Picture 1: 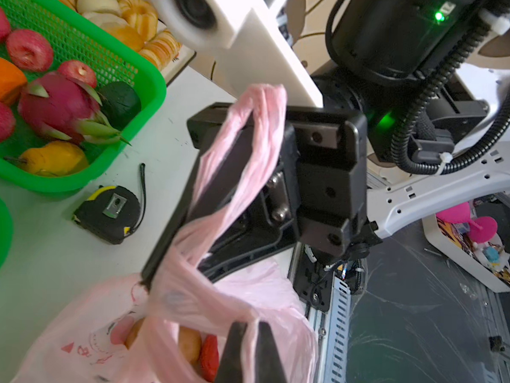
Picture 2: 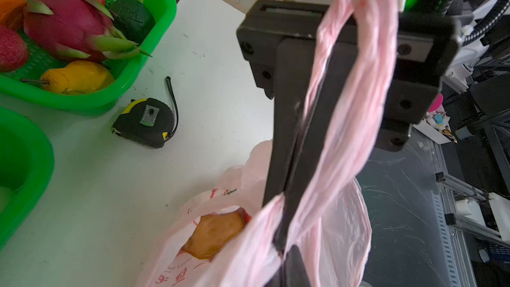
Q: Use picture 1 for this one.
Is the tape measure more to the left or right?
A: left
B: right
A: A
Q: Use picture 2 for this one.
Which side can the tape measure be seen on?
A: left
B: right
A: A
